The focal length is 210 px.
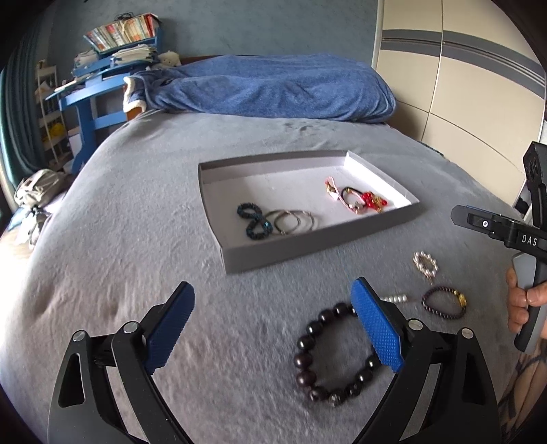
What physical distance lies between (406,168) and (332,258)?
446 mm

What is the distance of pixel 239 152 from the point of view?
17.19 inches

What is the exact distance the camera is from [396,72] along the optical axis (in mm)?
1244

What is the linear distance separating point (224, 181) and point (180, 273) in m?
0.178

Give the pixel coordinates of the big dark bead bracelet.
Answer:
[333, 358]

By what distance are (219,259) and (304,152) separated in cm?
24.9

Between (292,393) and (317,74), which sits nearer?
(292,393)

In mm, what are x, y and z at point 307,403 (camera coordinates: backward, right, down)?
(-106, 23, 123)

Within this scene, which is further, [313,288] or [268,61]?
[268,61]

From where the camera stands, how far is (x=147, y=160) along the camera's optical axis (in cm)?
38.5

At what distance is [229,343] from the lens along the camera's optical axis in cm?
14.1

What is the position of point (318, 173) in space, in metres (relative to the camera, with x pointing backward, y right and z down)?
(-0.367, 0.081, -0.095)

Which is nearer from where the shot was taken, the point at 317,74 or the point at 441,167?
the point at 441,167

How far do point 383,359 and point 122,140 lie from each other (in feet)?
2.181

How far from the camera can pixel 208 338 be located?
0.463ft

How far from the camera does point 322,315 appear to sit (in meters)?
0.157

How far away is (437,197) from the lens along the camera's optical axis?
369 millimetres

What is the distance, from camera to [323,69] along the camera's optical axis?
0.893m
